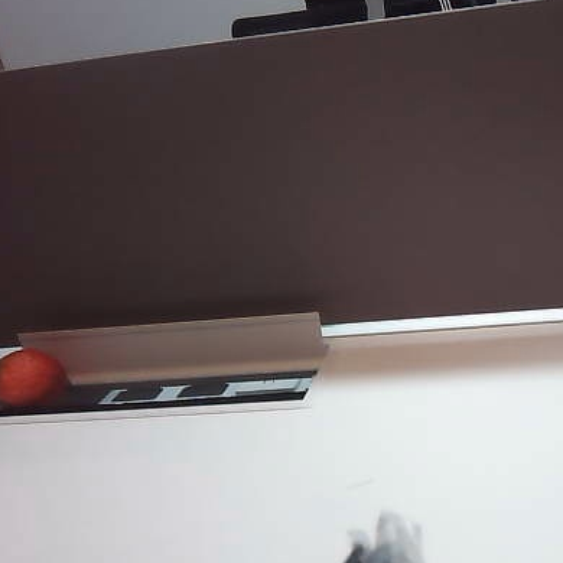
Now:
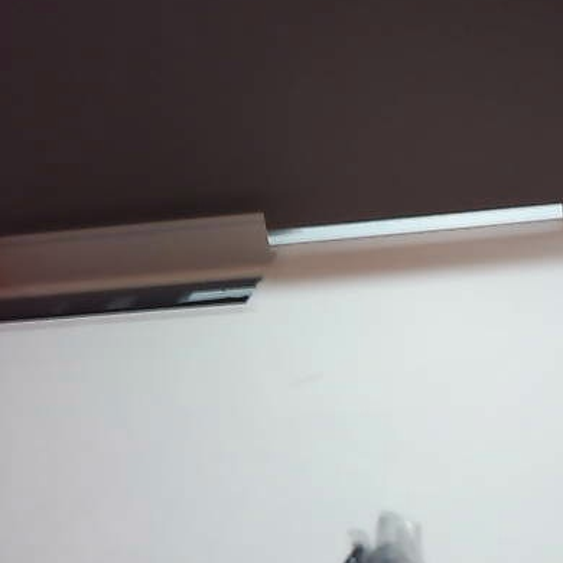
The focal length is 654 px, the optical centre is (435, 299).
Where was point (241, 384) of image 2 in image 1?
[303, 485]
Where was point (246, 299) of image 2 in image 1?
[303, 395]
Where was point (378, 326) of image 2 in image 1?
[424, 429]
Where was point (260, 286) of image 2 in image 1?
[316, 382]
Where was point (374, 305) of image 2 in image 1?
[419, 406]
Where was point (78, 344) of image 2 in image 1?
[155, 436]
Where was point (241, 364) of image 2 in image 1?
[302, 464]
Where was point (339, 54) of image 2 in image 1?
[392, 177]
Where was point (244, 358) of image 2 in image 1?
[304, 458]
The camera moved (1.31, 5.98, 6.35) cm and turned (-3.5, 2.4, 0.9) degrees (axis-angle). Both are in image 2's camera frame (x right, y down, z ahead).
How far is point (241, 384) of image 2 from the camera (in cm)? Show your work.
Match in image 1: (303, 485)
Lens distortion: small
With the camera's turn undone = (303, 485) rotated by (3.5, -2.4, -0.9) degrees = (279, 446)
Parallax in y = 446 - 384 = 62 px
Pixels from centre = 446 - 299 = 147 px
Depth = (focal length · move down - pixels from centre · move ahead) / parallax = (654 · 5.98 - 147 · 6.35) / 62 = (3910.92 - 933.45) / 62 = 2977.47 / 62 = 48.0 cm
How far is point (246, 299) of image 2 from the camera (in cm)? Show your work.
Match in image 1: (303, 395)
Lens distortion: small
With the camera's turn undone = (303, 395) rotated by (3.5, -2.4, -0.9) degrees = (277, 357)
Parallax in y = 357 - 299 = 58 px
Pixels from centre = 357 - 299 = 58 px
Depth = (focal length · move down - pixels from centre · move ahead) / parallax = (654 · 5.98 - 58 · 6.35) / 58 = (3910.92 - 368.3) / 58 = 3542.62 / 58 = 61.1 cm
